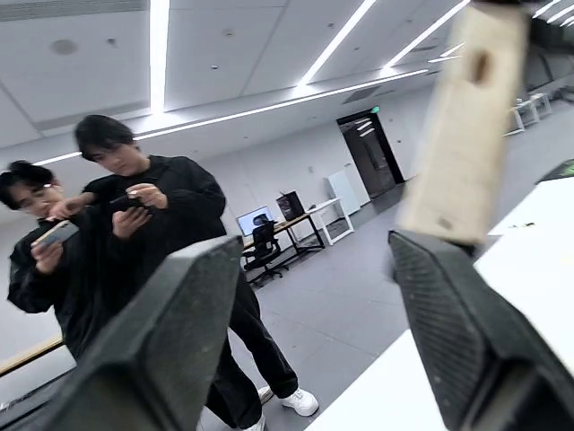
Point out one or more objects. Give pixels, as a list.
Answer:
- desk [305, 218]
- swivel chair [265, 250]

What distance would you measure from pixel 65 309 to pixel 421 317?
1244 mm

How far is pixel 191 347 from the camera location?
7.1cm

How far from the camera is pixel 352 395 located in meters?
0.410

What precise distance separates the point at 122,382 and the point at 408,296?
0.076 metres

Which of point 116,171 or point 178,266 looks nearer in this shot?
point 178,266

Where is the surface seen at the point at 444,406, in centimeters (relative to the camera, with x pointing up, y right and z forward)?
(-4.3, 3.6, 6.7)

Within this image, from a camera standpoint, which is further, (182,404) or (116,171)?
(116,171)

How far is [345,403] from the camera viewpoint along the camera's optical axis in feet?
1.318

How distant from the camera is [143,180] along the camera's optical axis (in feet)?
3.594

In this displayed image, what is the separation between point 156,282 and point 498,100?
22.1 centimetres

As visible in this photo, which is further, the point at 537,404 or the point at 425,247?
the point at 425,247

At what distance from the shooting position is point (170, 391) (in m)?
0.064

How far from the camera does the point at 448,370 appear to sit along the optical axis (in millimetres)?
64

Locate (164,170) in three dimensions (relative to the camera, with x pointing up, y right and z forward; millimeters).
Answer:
(251, -547, 1131)

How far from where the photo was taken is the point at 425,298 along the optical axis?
73mm

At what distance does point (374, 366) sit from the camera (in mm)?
448
